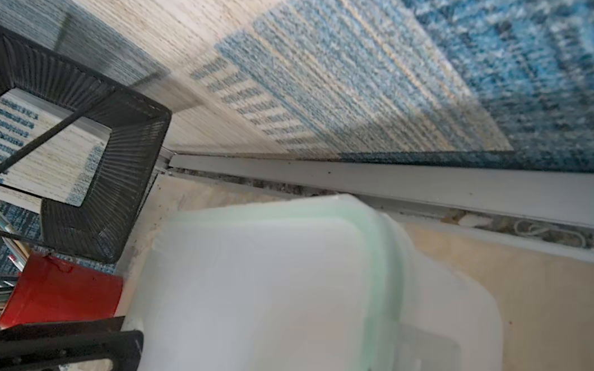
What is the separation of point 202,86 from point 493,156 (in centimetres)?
20.9

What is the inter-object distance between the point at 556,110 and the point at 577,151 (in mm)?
26

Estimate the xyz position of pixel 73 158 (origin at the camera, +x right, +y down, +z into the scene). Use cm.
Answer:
(-36.9, -4.2, 65.3)

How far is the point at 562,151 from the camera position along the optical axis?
0.500ft

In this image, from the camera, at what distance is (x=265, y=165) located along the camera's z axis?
0.384 meters

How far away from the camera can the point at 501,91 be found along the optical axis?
0.139m

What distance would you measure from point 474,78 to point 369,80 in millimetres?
49

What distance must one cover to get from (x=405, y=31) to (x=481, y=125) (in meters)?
0.058

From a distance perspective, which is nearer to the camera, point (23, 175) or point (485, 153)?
point (485, 153)

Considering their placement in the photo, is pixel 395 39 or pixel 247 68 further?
pixel 247 68

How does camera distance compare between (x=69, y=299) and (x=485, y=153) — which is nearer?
(x=485, y=153)

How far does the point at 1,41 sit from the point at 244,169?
223mm

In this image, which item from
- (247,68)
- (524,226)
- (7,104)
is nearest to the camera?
(524,226)

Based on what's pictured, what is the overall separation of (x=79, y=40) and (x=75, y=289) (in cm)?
32.1

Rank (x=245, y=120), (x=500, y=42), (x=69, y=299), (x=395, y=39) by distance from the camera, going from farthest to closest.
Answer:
(x=69, y=299) → (x=245, y=120) → (x=395, y=39) → (x=500, y=42)

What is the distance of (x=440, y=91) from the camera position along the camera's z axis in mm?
157

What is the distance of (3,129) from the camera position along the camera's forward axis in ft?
1.993

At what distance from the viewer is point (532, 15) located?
4.17 inches

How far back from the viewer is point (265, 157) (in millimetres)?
382

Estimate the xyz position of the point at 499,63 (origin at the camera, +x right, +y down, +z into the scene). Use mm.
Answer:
(71, -39, 128)

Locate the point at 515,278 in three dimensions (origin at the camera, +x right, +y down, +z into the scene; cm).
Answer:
(8.4, 3.3, 13.9)

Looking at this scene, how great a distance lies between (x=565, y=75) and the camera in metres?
0.119

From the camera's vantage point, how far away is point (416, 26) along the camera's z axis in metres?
0.131
